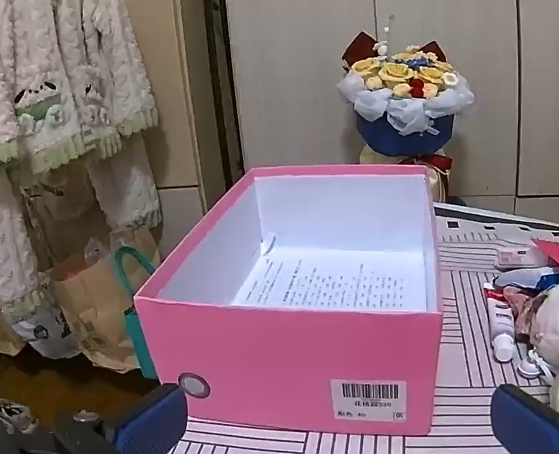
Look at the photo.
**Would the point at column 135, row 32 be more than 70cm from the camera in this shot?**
yes

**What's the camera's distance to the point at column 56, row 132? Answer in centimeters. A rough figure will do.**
about 97cm

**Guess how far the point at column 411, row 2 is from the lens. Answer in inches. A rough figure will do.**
about 40in

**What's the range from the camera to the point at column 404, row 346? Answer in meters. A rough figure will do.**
about 0.27m

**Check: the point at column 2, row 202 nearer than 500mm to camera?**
no

